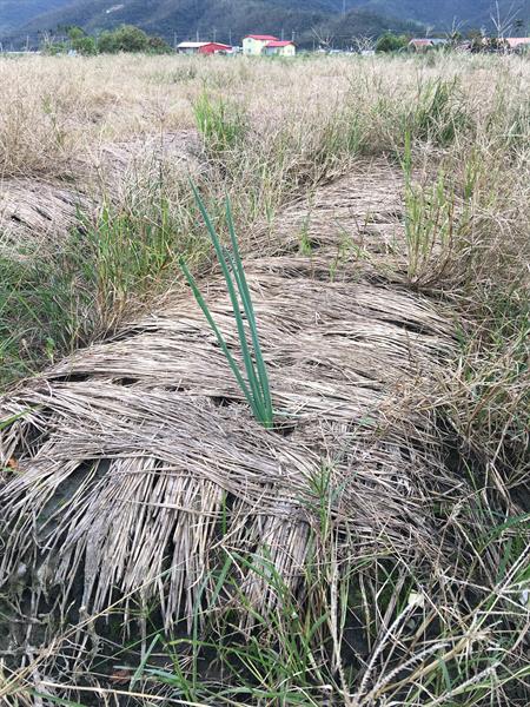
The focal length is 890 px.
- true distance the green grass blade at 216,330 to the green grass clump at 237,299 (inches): 3.8
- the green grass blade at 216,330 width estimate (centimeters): 1.0
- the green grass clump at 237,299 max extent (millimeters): 439
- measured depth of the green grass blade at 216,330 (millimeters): 1543
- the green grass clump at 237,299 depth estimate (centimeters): 161.1
